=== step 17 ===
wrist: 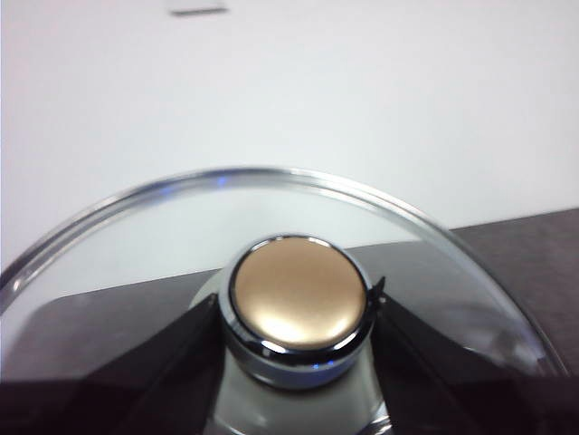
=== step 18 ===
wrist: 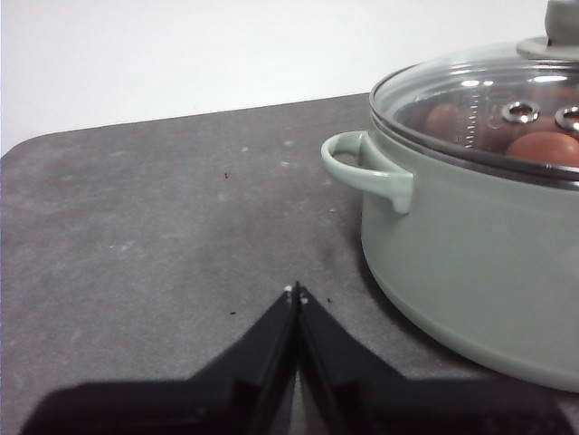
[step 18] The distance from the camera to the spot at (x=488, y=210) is 19.5 cm.
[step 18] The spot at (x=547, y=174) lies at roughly 17.4 cm from the camera.
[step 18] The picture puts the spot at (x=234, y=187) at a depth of 48.5 cm.
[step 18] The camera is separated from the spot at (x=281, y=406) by 9.7 cm.
